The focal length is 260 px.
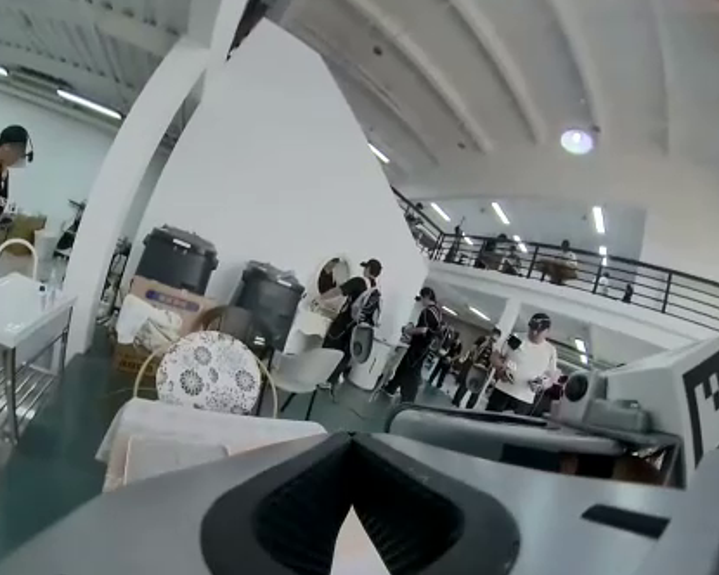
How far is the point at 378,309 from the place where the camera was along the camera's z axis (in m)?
3.048

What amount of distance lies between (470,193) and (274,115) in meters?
5.655

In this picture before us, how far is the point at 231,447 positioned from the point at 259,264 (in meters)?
1.892

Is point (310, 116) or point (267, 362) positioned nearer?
point (267, 362)

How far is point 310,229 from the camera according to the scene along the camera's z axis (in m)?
2.991

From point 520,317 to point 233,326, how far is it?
528.9 cm

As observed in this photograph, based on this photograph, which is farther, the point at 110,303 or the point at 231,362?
the point at 110,303

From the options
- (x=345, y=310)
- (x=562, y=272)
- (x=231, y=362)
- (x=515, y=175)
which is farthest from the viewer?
(x=515, y=175)

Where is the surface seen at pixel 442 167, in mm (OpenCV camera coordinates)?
(2406, -3492, 7146)

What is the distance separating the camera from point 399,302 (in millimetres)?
4157

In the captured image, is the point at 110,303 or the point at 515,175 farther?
the point at 515,175

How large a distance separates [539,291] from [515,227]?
146.07 inches

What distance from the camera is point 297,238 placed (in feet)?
9.522

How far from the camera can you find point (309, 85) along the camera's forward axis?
2.590 metres

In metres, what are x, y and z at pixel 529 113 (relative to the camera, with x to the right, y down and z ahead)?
(3.582, -3.706, 4.511)

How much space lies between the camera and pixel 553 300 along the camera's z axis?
166.81 inches

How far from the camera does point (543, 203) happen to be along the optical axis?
6038 mm

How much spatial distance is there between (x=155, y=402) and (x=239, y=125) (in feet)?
8.865

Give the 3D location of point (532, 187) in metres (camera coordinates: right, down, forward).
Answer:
(4.195, -2.459, 5.614)

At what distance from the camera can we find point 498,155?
20.210ft

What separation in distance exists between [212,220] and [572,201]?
7361mm

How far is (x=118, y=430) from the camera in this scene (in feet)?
1.249

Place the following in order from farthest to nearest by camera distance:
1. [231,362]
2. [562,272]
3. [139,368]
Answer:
[562,272], [139,368], [231,362]
